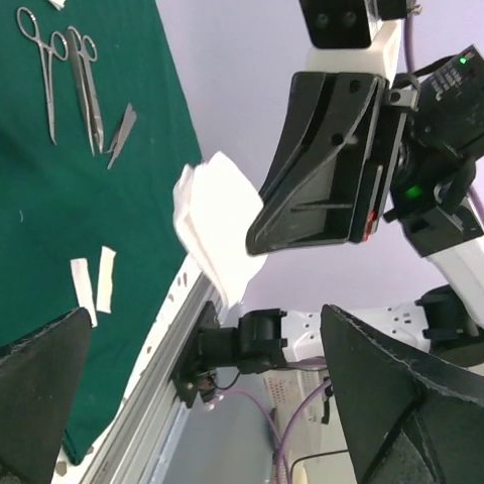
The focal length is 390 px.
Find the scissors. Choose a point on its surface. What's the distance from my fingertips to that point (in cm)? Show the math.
Where the fingertips would meet: at (205, 310), depth: about 14.8 cm
Scissors: at (81, 54), depth: about 43.3 cm
Forward = object depth - fingertip depth = 43.3 - 14.8 = 28.5 cm
Right of the fingertips: about -15.4 cm
Down from the fingertips: about -23.6 cm
Distance = sqrt(forward^2 + right^2 + down^2) = sqrt(28.5^2 + (-15.4)^2 + (-23.6)^2) = 40.1 cm
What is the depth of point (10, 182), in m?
0.318
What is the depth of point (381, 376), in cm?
9.3
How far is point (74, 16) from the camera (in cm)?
43.0
